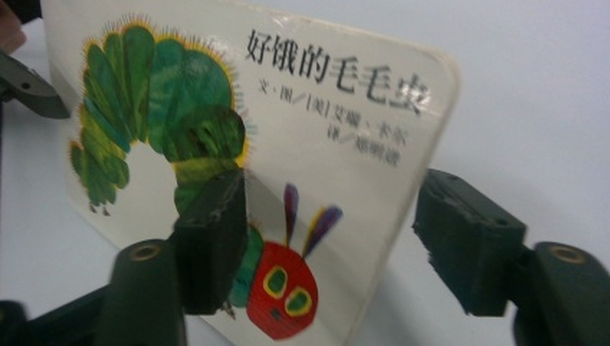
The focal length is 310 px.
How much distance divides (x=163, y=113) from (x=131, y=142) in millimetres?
30

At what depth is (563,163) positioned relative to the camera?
153 millimetres

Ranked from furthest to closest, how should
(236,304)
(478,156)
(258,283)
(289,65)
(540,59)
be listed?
1. (540,59)
2. (478,156)
3. (236,304)
4. (258,283)
5. (289,65)

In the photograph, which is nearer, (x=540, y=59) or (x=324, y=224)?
(x=324, y=224)

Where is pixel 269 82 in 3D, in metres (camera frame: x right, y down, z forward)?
(-0.010, -0.027, 0.094)

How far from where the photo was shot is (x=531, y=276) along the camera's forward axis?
0.061 m

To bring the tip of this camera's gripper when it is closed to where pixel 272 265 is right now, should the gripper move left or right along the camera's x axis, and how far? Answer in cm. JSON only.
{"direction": "left", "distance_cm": 1.9}

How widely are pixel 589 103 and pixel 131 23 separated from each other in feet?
0.767

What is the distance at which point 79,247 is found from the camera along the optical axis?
0.181 meters

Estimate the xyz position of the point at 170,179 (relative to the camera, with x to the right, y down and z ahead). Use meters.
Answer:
(-0.057, 0.003, 0.132)

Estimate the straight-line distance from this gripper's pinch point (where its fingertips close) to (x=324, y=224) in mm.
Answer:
25

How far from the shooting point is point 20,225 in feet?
0.652

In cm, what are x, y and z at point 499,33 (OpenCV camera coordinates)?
(13.0, -9.2, 20.7)

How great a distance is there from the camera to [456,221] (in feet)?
0.244

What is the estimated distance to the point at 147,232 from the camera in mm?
158

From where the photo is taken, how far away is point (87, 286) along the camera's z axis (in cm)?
16.7

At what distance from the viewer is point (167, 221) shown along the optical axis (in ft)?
0.464

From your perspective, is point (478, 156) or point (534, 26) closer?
point (478, 156)

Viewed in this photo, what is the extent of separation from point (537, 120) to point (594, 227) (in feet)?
0.200

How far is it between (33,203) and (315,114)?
0.216 meters

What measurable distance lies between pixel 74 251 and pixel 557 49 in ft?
1.030

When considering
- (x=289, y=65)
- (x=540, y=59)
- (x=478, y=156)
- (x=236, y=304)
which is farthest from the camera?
(x=540, y=59)

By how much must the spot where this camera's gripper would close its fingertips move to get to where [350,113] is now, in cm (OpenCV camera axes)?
(0.5, -2.5, -1.7)

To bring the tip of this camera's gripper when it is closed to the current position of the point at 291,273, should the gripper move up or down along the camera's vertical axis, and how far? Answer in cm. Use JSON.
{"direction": "down", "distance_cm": 3.0}

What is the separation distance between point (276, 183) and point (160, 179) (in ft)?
0.231

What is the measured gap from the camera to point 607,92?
16.9cm

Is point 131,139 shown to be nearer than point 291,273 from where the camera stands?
No
